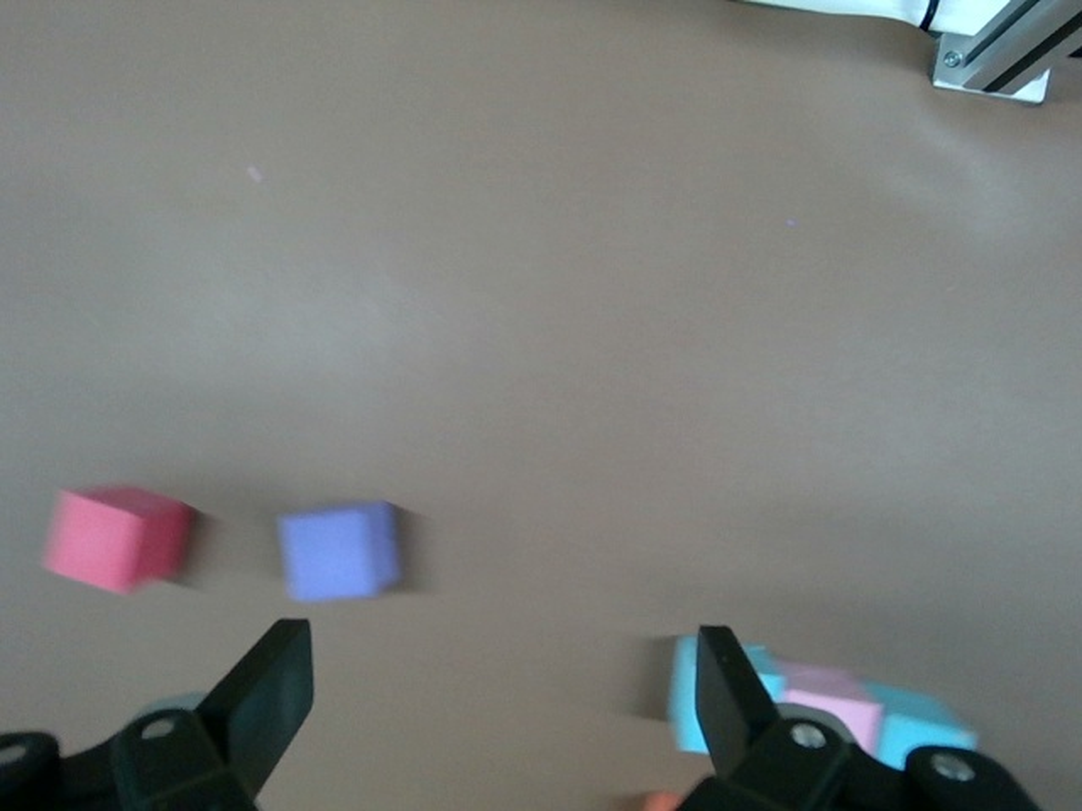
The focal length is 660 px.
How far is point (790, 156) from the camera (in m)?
0.493
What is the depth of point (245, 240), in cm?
52.4
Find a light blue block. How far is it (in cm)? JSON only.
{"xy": [918, 718], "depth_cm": 43.1}
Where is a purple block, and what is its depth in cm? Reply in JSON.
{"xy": [340, 549], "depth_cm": 46.0}
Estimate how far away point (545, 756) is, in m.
0.508
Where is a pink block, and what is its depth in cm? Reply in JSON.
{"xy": [824, 688], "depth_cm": 45.0}
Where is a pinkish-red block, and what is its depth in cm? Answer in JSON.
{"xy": [119, 539], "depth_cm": 47.1}
